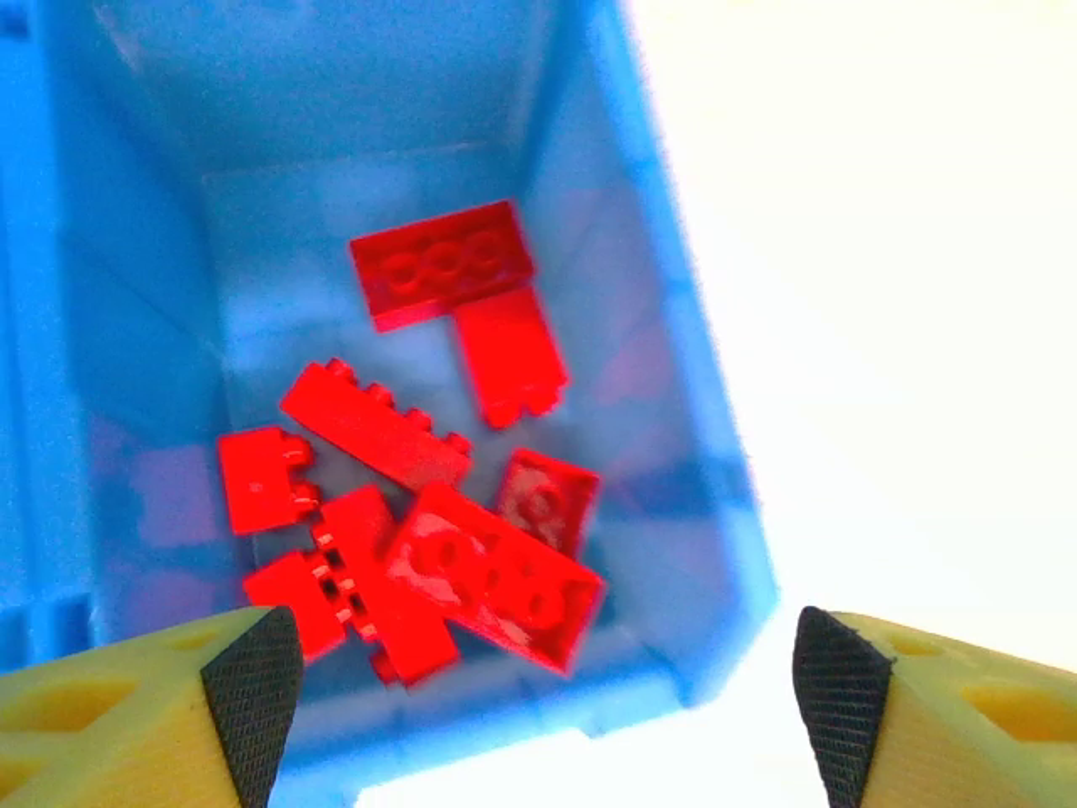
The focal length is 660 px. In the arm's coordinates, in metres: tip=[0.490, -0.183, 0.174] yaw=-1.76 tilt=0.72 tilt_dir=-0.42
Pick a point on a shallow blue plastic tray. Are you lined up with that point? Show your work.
Shallow blue plastic tray: at (199, 150)
Spot straight below the gripper: (480, 596)
Offset right in the image ≈ -0.103 m
Offset up in the image ≈ 0.152 m
Image right, in the arm's axes = (cos(yaw), sin(yaw)) = (cos(-1.76), sin(-1.76)) = (-0.188, -0.982)
Image up, in the arm's axes = (-sin(yaw), cos(yaw)) = (0.982, -0.188)
Move = offset right × image right + offset up × image up = -0.103 × (-0.188, -0.982) + 0.152 × (0.982, -0.188) = (0.169, 0.073) m
Goal = tip + move = (0.490, -0.183) + (0.169, 0.073) = (0.659, -0.110) m
Length of the move = √(0.169² + 0.073²) = 0.184 m
Lined up (within 0.02 m)? 0.184 ≥ 0.02, so no
